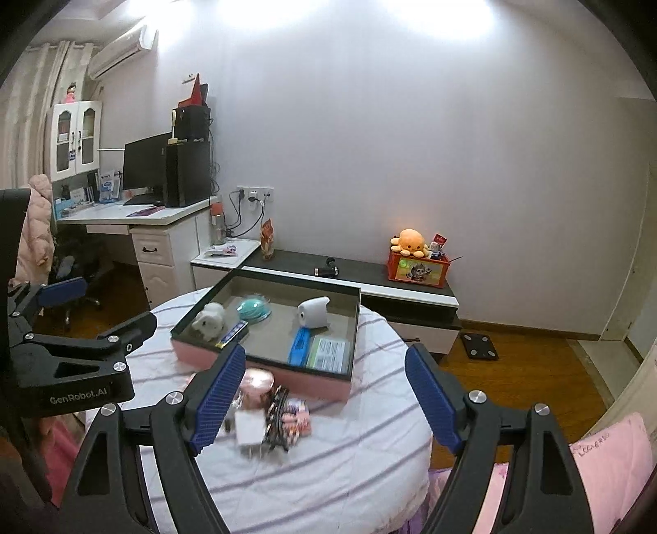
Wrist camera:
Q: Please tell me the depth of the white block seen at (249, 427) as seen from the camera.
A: 10.3 in
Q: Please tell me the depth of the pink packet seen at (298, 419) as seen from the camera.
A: 11.0 in
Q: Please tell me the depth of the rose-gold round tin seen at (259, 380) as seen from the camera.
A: 11.7 in
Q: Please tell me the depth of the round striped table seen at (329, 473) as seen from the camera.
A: 9.1 in
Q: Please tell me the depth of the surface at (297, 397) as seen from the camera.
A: 13.1 in
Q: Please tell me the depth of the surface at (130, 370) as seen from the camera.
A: 12.2 in
